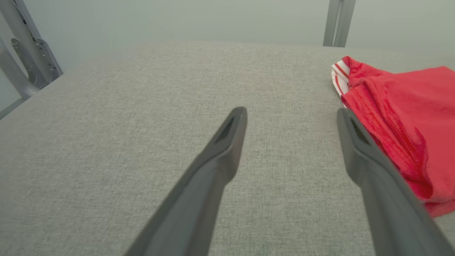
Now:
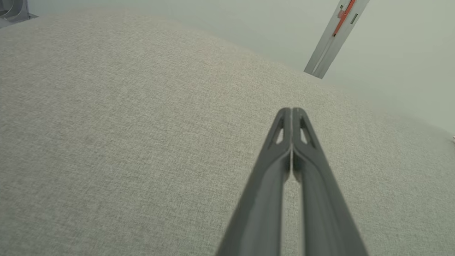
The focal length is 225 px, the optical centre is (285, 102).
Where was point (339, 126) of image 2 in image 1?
hidden
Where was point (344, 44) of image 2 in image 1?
[357, 2]
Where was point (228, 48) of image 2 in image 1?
[231, 48]
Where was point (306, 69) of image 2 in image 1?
[325, 43]
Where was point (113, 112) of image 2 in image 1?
[124, 146]
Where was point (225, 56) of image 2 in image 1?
[228, 57]
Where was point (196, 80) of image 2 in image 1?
[201, 89]
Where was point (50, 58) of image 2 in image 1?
[64, 113]
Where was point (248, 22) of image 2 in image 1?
[251, 16]
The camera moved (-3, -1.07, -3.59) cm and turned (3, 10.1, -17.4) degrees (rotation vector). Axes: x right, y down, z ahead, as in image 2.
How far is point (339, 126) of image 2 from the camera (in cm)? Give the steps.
In image 1: hidden, so can't triangulate
Depth ≈ 36.5 cm
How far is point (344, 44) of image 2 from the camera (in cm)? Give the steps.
In image 1: (357, 2)
Lens distortion: small
Without the rotation = (357, 2) rotated by (-3, -10.1, 17.4) degrees = (338, 38)
Shift in x = 338 − 344 = -6 px, too small to triangulate
Depth ≈ 77.9 cm
